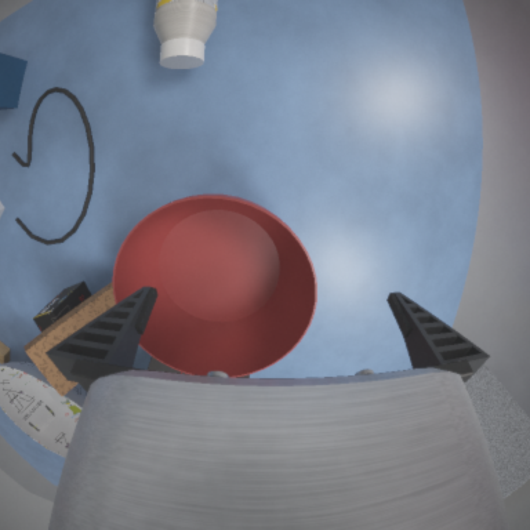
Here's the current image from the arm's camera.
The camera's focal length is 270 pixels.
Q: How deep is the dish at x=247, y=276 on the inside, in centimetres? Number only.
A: 5.2
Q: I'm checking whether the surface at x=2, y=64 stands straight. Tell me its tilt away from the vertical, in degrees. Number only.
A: 0
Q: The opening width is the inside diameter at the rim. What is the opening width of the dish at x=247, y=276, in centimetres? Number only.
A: 13.3
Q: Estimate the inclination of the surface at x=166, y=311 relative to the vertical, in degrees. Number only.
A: 30
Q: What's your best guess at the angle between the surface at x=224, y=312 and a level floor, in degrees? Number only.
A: 0
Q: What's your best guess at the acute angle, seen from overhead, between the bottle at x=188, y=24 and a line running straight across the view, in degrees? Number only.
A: 87
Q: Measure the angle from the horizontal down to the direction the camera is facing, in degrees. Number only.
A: 67
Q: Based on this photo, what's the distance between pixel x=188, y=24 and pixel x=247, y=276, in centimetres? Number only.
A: 19.3
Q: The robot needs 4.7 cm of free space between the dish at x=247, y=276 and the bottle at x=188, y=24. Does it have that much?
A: yes
